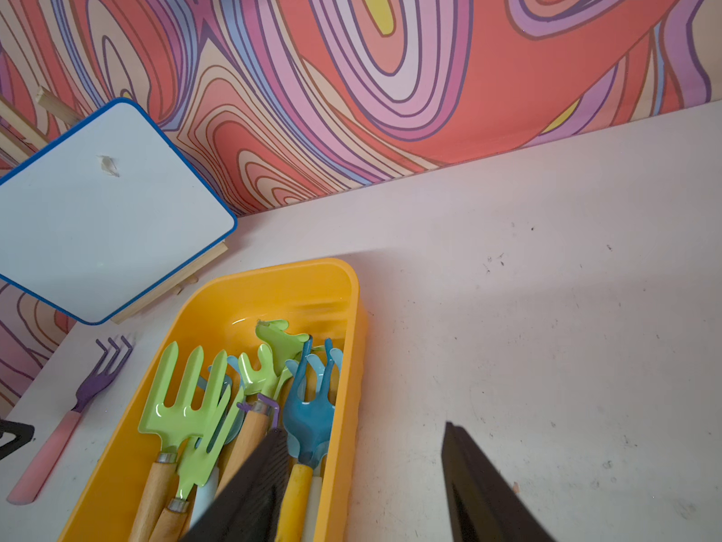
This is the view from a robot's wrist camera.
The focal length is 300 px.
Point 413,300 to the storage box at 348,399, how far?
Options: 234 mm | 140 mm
140 mm
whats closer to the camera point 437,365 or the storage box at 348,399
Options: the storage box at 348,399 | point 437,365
the storage box at 348,399
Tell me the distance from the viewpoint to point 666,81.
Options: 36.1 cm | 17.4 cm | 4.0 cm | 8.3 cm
36.1 cm
